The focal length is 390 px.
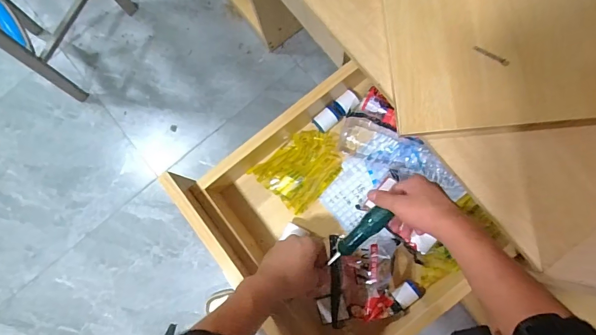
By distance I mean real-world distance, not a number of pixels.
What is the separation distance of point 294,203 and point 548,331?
37.6 centimetres

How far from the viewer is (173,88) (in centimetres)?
129.7

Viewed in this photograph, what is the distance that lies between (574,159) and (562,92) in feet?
0.265

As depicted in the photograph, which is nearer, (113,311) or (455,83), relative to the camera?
(455,83)

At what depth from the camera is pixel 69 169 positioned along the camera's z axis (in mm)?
1266

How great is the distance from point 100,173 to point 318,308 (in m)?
0.978

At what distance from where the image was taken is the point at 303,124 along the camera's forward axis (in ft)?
2.042

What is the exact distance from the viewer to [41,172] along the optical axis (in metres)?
1.268

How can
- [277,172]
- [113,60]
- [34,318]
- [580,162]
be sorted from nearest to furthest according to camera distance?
1. [580,162]
2. [277,172]
3. [34,318]
4. [113,60]

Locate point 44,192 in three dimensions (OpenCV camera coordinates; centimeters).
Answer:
(-81.4, 8.0, 126.1)

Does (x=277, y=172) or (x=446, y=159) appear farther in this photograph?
(x=277, y=172)

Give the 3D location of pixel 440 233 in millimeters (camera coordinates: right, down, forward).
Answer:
(154, 71, 424)

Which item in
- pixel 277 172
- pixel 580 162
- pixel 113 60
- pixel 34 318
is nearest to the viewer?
pixel 580 162

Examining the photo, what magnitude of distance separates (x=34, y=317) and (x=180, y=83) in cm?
84.4

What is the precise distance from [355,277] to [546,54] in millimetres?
377

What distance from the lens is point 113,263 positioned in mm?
1230

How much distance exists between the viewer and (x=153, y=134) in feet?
4.194

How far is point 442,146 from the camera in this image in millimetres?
482

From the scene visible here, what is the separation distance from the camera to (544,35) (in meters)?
0.476

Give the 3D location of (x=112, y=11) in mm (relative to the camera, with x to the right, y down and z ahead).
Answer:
(-632, -530, 1336)

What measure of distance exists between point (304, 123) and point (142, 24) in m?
0.983

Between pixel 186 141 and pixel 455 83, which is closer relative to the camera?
pixel 455 83

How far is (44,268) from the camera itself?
1230 mm
